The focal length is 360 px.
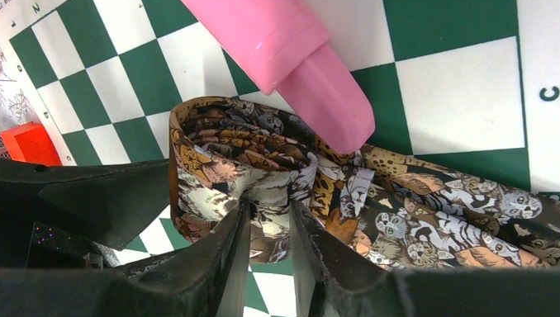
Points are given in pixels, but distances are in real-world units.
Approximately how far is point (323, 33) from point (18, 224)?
0.17m

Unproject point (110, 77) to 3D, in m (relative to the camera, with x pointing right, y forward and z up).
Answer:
(-0.102, 0.213, 0.049)

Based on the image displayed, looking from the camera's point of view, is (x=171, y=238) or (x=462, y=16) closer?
(x=462, y=16)

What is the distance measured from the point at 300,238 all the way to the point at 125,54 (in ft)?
0.51

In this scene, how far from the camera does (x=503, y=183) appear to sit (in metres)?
0.13

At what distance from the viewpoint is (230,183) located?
0.451 ft

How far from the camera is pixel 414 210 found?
140mm

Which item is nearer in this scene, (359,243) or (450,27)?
(450,27)

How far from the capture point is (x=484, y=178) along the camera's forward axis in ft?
0.43

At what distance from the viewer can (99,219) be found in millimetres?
193

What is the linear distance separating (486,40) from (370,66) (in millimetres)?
38

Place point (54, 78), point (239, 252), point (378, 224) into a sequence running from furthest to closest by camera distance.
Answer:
point (54, 78) > point (378, 224) > point (239, 252)

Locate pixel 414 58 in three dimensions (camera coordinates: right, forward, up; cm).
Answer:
(4.7, 12.5, 3.5)

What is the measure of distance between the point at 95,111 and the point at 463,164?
0.727 feet

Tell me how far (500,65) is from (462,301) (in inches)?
4.22

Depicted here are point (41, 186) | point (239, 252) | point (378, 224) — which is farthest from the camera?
point (41, 186)

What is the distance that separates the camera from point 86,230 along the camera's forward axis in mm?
194

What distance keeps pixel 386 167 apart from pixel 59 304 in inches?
4.99

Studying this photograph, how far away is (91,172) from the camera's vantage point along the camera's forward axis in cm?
18.3

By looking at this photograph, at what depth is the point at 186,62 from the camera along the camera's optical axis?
7.00 inches

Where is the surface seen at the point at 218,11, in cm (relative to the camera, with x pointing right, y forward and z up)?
(-2.1, 12.0, 5.0)

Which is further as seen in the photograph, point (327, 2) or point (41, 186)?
point (41, 186)

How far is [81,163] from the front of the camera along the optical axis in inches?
11.06
